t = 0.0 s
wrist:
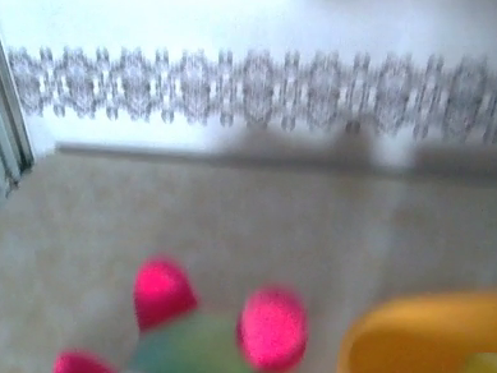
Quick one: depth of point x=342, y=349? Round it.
10 in
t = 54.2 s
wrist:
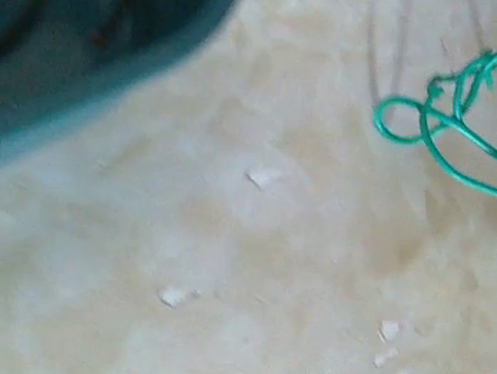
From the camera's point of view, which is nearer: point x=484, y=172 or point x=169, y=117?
point x=169, y=117
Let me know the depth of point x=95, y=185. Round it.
7 in
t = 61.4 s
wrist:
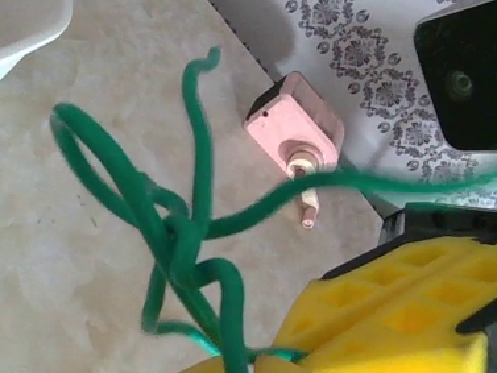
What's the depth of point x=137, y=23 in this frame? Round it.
17 in
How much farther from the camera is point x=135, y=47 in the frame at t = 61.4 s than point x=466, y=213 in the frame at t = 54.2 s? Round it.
7 in
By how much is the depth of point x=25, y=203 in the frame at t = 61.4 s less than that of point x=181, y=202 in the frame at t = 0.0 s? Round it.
7 in
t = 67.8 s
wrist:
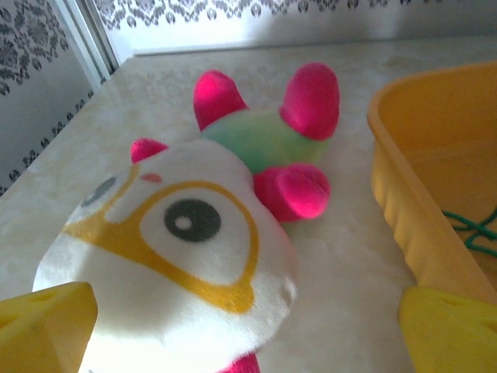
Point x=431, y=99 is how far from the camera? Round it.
8 in
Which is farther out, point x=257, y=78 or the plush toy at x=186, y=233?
point x=257, y=78
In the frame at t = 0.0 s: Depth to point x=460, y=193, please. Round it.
18 in
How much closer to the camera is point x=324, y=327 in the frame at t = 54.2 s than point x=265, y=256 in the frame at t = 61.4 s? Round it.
8 in
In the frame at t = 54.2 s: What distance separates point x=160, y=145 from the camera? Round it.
7 in
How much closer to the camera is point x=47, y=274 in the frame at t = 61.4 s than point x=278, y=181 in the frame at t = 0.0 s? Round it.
9 in
